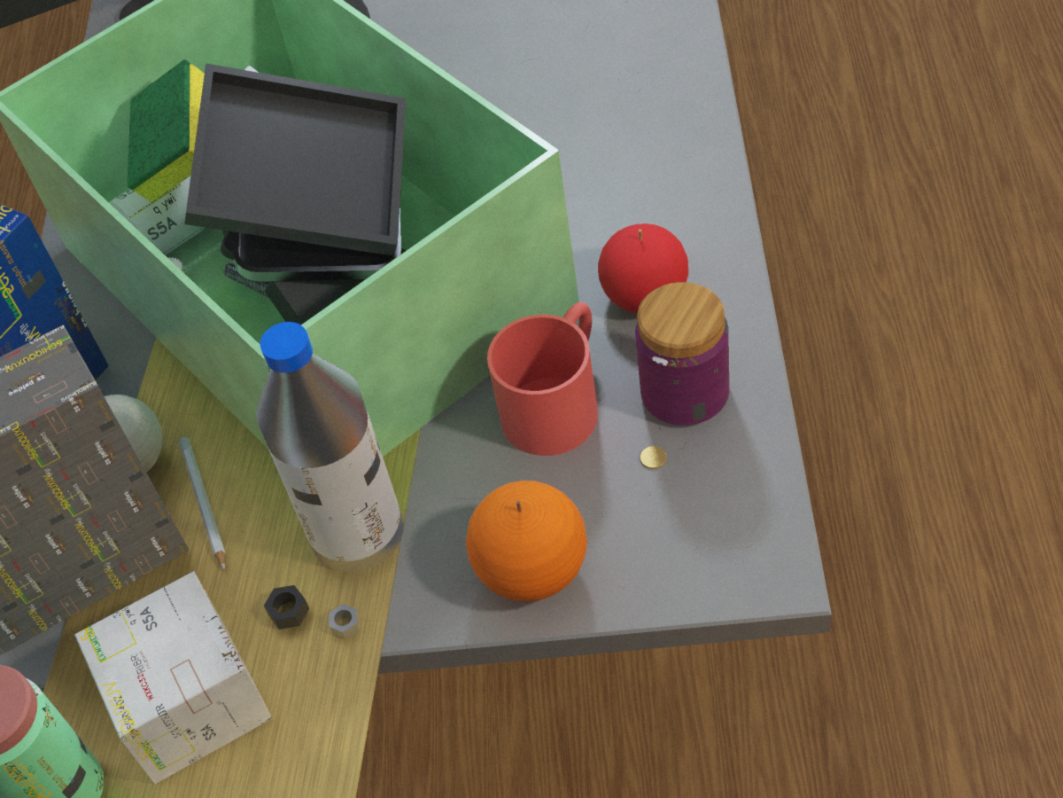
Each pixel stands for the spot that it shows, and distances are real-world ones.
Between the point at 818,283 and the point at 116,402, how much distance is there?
128.4cm

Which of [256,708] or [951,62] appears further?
[951,62]

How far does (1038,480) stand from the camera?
6.321ft

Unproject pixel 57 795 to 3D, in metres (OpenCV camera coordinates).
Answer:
(-0.297, 0.248, 0.945)

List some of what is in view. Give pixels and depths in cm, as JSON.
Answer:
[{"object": "nut", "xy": [282, 598], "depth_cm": 106.4}, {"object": "tray", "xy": [297, 160], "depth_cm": 111.3}]

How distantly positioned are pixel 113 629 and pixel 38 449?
0.420 feet

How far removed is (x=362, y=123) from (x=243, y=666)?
0.422 meters

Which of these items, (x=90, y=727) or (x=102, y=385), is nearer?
(x=90, y=727)

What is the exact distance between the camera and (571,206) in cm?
127.7

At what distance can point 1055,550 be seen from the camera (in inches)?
73.35

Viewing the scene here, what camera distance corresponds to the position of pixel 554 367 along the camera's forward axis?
1152 mm

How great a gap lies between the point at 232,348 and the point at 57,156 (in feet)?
0.746

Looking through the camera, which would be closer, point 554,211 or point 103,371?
point 554,211

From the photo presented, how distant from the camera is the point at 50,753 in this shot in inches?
36.25

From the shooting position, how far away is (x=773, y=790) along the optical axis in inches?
67.65

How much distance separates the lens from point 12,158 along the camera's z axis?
2536 mm

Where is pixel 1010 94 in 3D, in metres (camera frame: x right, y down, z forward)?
(0.747, -0.474, 2.356)

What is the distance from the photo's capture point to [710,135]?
4.299ft
